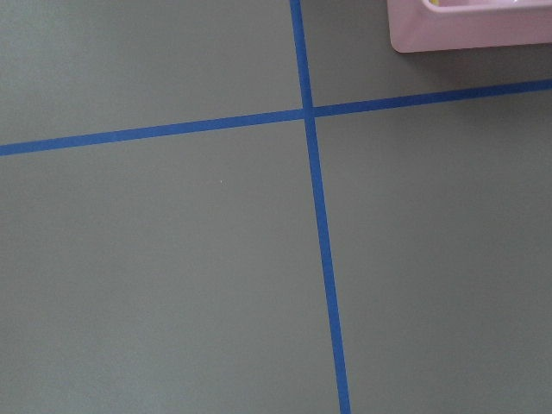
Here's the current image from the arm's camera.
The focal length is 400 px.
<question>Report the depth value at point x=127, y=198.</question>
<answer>I'd estimate 15.1 inches.</answer>
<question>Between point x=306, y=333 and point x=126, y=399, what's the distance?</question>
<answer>About 7.3 inches.</answer>
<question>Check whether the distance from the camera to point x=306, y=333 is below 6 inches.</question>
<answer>No</answer>
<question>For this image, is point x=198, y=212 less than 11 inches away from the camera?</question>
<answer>No</answer>
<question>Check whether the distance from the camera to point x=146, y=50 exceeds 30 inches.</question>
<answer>No</answer>
